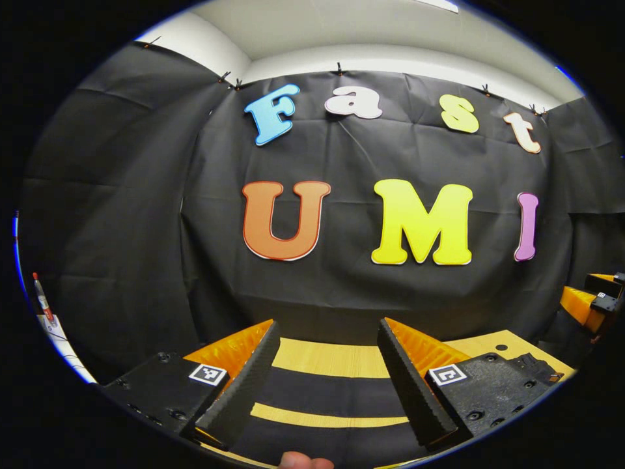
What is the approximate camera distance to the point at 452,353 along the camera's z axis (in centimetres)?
7.6

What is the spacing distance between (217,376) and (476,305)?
872mm

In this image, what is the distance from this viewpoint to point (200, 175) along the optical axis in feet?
2.404

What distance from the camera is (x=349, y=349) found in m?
0.581

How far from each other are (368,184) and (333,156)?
0.583ft

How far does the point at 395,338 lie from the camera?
0.107 metres

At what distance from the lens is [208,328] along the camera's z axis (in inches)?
29.37

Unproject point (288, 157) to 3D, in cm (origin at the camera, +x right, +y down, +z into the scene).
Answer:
(-9.5, -32.6, 73.6)

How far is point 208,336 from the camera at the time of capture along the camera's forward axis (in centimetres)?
74.4

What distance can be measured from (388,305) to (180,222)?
0.870m

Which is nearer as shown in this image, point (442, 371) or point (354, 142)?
point (442, 371)

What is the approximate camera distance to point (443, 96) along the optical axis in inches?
23.96

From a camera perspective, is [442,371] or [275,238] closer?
[442,371]

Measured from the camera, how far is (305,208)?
704mm

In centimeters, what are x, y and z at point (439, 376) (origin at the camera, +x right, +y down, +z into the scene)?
(5.0, 6.7, 5.5)

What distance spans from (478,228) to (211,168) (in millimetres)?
1057

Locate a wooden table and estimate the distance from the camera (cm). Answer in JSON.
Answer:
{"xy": [335, 358], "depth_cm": 52.1}
